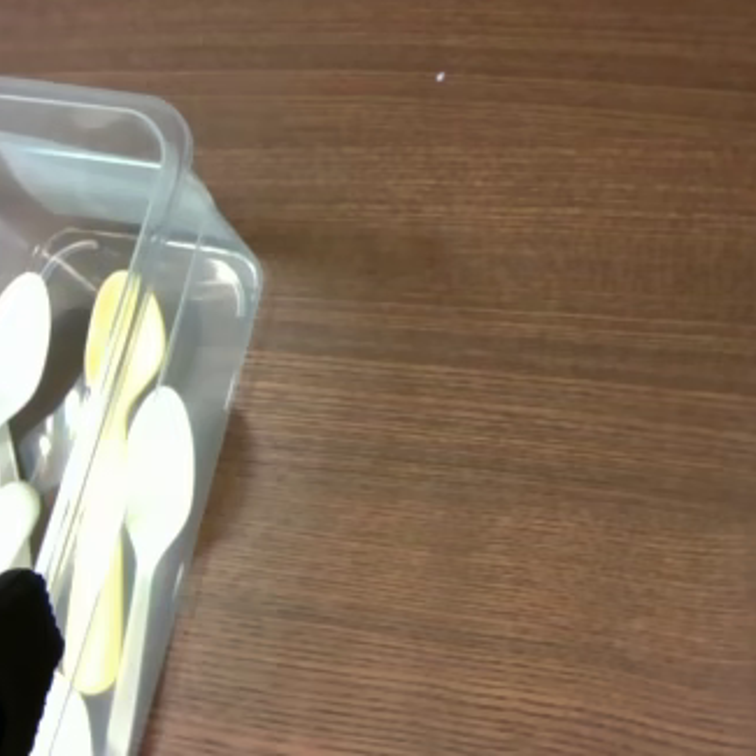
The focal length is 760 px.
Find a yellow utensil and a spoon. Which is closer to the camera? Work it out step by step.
Yellow utensil: at (96, 589), depth ~ 27.5 cm
Spoon: at (19, 317), depth ~ 30.5 cm
Depths: 27.5 < 30.5
Answer: yellow utensil
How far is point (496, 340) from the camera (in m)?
0.292
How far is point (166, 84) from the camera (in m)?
0.354
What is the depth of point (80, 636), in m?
0.272
